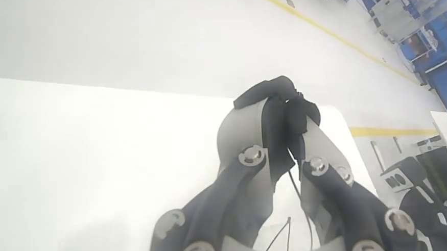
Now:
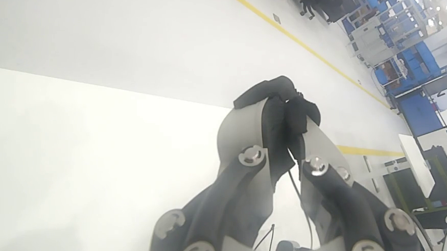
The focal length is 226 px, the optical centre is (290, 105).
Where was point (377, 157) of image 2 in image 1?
[408, 137]
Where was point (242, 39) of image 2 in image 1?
[256, 27]
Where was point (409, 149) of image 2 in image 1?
[443, 127]
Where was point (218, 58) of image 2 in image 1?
[234, 50]
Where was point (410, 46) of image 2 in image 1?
[439, 14]
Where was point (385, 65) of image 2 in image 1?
[412, 39]
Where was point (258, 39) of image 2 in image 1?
[272, 26]
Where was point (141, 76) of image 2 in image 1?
[160, 75]
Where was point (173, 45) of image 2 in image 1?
[188, 42]
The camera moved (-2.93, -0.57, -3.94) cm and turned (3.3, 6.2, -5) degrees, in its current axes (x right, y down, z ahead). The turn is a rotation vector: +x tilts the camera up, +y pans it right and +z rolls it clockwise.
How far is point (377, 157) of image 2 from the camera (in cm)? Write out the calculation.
Same point in image 1: (408, 137)
Lens distortion: small
Without the rotation = (408, 137) rotated by (-3.3, -6.2, 5) degrees = (376, 157)
Disparity in x = 376 - 377 = -1 px, too small to triangulate
Depth ≈ 336.6 cm
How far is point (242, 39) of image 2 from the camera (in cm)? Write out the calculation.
Same point in image 1: (256, 27)
Lens distortion: small
Without the rotation = (256, 27) rotated by (-3.3, -6.2, 5) degrees = (238, 36)
Disparity in x = 238 - 242 = -4 px, too small to triangulate
Depth ≈ 196.4 cm
